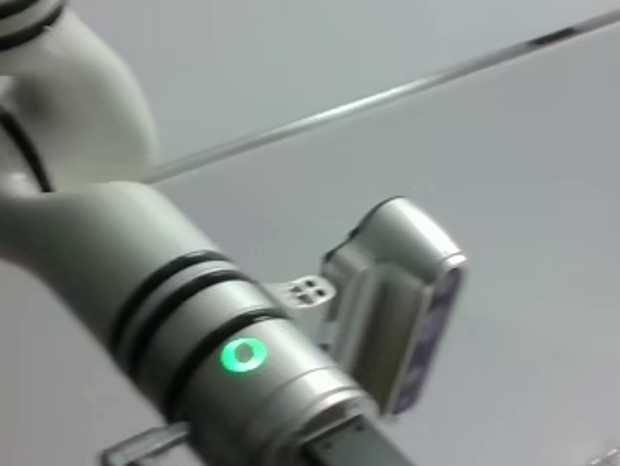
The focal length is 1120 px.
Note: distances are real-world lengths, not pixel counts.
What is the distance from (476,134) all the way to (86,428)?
359 mm

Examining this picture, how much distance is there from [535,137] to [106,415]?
394mm

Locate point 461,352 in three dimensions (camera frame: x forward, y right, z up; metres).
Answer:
(0.902, 0.123, -0.097)

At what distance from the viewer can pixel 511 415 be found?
3.120ft

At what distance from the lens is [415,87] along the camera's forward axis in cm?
81.3

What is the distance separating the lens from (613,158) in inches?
36.67

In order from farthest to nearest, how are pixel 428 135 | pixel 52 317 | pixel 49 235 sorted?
pixel 428 135 → pixel 52 317 → pixel 49 235

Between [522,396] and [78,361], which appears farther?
[522,396]

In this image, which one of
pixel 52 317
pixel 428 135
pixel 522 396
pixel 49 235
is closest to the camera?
pixel 49 235

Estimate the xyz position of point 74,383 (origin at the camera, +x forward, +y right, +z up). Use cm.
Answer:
(73.2, -15.3, -9.9)

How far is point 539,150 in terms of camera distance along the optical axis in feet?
2.909

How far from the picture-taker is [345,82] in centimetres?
78.3

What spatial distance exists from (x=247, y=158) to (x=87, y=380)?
18.1 cm

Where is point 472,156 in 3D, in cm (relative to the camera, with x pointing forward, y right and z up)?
(85.4, 12.4, 5.9)

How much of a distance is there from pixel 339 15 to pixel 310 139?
0.282 feet

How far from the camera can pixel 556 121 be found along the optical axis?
888mm

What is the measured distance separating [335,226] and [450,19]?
0.171 metres

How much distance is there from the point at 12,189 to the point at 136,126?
63 mm

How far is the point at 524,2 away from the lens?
843 millimetres

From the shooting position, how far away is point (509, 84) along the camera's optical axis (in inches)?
33.63

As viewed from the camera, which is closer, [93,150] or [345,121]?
[93,150]

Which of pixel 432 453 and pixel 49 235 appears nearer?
pixel 49 235

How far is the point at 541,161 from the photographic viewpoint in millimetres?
891
